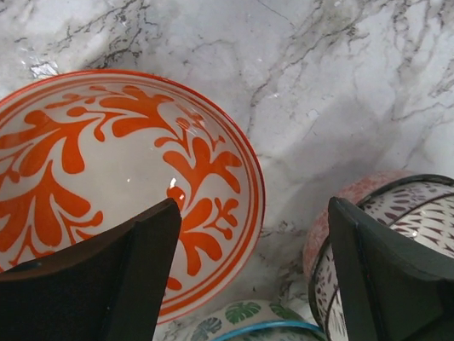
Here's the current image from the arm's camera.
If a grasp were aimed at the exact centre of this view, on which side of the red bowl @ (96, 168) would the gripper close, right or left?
Right
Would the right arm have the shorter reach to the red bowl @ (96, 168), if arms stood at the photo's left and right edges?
No
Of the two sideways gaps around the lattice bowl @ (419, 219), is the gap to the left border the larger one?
Yes
